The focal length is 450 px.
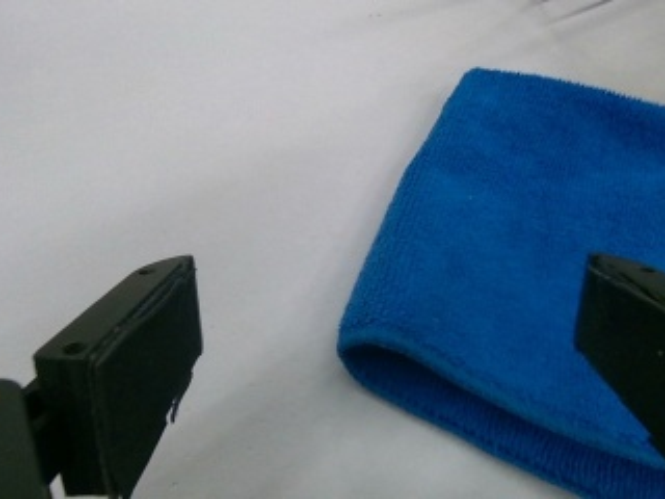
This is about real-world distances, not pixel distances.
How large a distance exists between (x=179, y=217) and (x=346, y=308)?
2.97 inches

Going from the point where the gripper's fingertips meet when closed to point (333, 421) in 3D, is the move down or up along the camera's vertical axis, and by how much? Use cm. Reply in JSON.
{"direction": "down", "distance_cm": 4.5}

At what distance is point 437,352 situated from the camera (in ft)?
0.444

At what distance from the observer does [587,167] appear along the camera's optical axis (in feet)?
0.620

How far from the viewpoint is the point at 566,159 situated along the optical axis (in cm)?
19.0

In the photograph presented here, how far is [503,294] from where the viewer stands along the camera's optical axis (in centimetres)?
15.0

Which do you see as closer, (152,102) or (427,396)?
(427,396)

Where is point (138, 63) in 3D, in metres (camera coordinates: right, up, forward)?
(-0.095, 0.091, 0.222)

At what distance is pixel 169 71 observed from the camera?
22.2 centimetres

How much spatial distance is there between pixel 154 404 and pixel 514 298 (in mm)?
119

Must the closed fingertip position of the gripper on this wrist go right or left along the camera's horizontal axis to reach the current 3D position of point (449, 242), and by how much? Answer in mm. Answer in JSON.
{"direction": "right", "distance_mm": 30}

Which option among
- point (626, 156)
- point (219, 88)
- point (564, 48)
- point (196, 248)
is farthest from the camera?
point (564, 48)

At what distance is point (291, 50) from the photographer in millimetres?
241

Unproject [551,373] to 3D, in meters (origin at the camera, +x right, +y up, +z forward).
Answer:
(0.064, -0.036, 0.129)

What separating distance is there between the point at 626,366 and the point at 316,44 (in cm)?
22.3

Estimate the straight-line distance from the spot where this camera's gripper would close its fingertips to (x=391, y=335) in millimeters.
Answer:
28

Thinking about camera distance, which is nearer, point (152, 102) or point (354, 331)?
point (354, 331)

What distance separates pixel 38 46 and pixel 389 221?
195 mm

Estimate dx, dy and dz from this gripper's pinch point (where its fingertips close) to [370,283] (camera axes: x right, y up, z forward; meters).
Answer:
(0.001, -0.004, 0.033)

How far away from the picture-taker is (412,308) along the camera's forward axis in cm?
14.1

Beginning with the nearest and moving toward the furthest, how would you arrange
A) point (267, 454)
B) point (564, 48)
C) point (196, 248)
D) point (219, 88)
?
point (267, 454), point (196, 248), point (219, 88), point (564, 48)

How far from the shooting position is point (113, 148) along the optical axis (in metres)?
0.190

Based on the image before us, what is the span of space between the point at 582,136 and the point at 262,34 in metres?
0.171

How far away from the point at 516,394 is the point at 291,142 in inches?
5.34

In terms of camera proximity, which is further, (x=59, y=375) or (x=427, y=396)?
(x=427, y=396)

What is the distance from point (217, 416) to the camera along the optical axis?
0.135 metres

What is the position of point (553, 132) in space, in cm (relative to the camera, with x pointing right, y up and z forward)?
(9.7, 5.2, 19.5)
